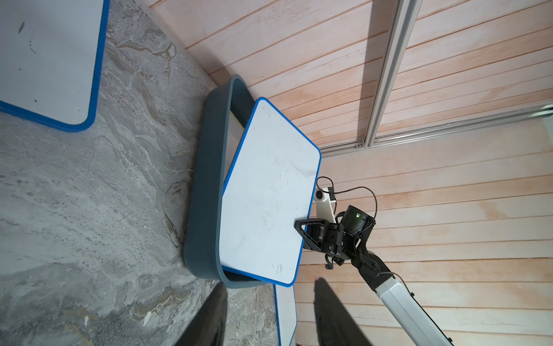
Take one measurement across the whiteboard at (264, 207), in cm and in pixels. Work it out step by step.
True size ≈ 28.7 cm
Opposite edges: (250, 276), (284, 116)
Size in pixels = √((284 - 250)² + (276 - 116)²) = 164 px
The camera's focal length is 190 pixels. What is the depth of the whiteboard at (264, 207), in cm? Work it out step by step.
Depth = focal length × true size / size in pixels = 190 × 28.7 / 164 = 33.2 cm
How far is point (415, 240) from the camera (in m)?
0.709
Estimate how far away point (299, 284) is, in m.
0.819
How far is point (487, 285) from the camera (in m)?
0.620
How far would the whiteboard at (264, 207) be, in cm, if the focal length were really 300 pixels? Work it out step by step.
Depth = focal length × true size / size in pixels = 300 × 28.7 / 164 = 52.5 cm
